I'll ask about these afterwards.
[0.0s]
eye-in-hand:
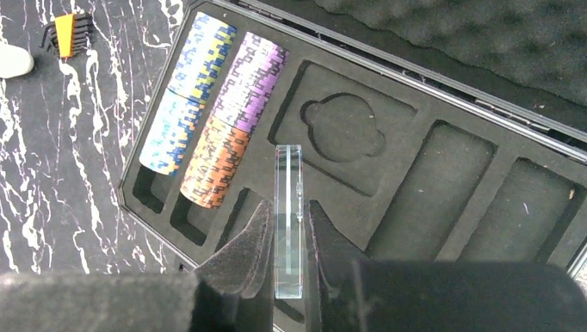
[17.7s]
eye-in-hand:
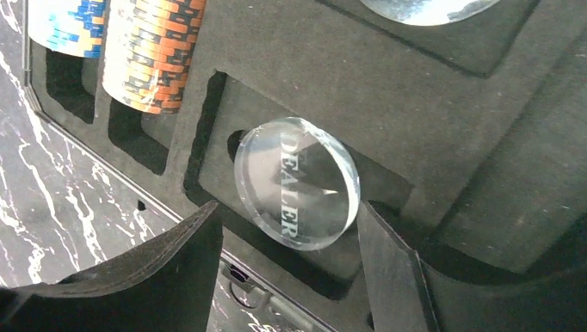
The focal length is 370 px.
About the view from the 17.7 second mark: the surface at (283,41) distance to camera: 133 mm
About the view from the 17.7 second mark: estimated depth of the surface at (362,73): 124 mm
